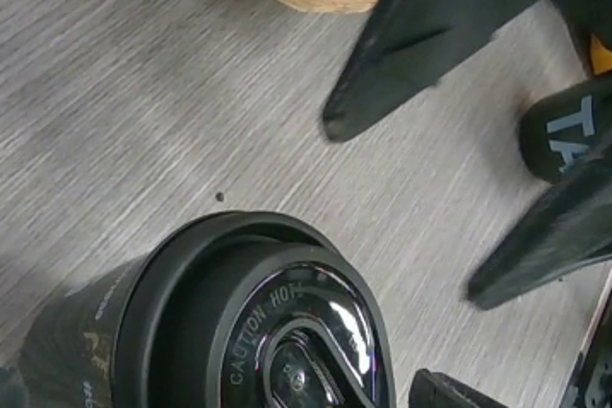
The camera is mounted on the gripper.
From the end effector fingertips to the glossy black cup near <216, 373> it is 2 mm.
